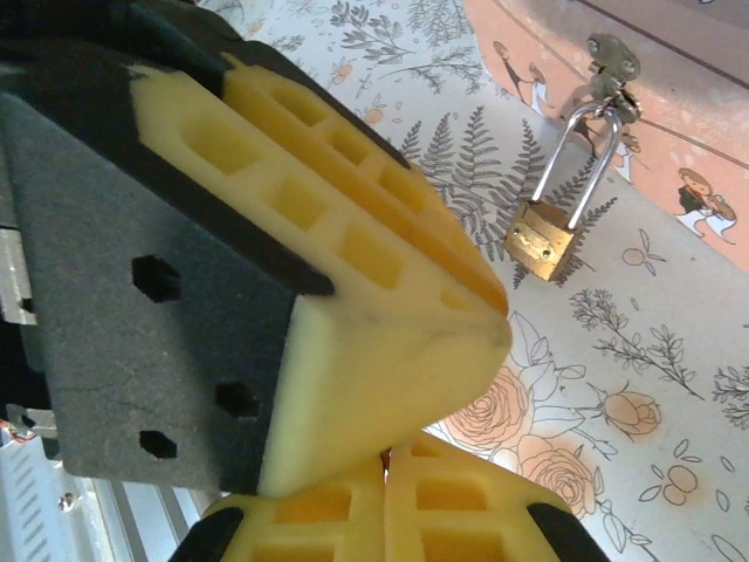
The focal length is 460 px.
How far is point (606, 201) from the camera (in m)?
0.209
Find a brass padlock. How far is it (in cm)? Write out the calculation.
Location: (542, 237)
Edges: (527, 267), (608, 104)
Size in the image = √((608 − 527)² + (267 − 104)²) = 182 px
True size ≈ 7.1 cm
Distance = focal length × true size ÷ size in the image = 460 × 7.1 ÷ 182 = 17.9 cm
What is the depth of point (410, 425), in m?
0.071
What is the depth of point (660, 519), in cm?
15.7
